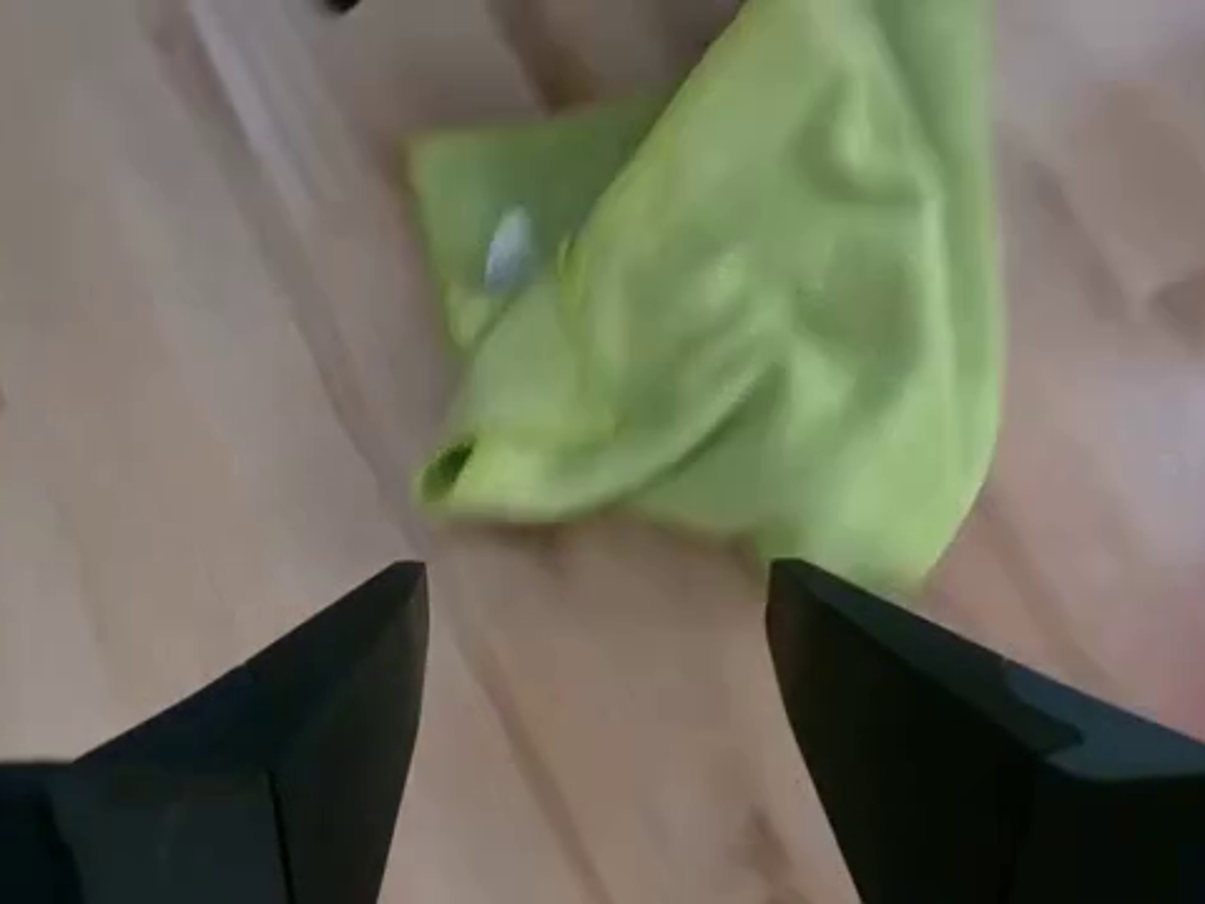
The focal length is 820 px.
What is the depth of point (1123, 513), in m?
0.23
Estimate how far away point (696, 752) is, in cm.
20.8
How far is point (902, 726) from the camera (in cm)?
7.4
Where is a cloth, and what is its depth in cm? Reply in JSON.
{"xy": [766, 302], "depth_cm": 21.0}
